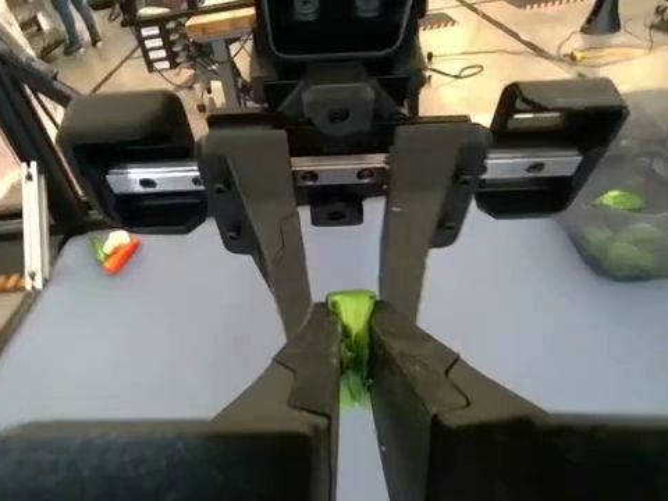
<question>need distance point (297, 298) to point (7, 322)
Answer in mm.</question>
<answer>approximately 454 millimetres</answer>
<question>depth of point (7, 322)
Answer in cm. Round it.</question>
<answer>approximately 46 centimetres</answer>
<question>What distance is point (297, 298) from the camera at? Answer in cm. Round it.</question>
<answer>approximately 17 centimetres</answer>
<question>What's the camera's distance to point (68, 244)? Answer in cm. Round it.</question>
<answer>approximately 57 centimetres</answer>
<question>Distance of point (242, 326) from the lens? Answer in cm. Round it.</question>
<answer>approximately 42 centimetres</answer>
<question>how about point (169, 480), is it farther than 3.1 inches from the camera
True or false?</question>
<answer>false</answer>
